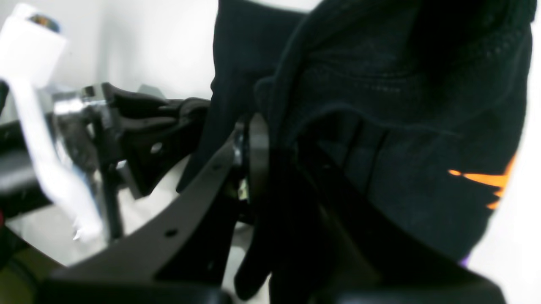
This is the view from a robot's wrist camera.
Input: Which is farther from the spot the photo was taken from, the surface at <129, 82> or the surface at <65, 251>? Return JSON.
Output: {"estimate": "surface at <65, 251>"}
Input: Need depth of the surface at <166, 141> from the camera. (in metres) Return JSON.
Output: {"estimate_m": 0.178}
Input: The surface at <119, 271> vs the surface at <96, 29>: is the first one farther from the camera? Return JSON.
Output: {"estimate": false}
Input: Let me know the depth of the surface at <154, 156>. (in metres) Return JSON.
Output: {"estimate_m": 0.175}
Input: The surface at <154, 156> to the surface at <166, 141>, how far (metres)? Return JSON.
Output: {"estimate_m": 0.015}
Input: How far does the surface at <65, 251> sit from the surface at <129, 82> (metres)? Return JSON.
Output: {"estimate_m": 0.214}
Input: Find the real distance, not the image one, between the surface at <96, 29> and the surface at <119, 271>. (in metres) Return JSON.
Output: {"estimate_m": 0.284}
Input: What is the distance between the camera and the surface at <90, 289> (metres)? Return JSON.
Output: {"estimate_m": 0.037}
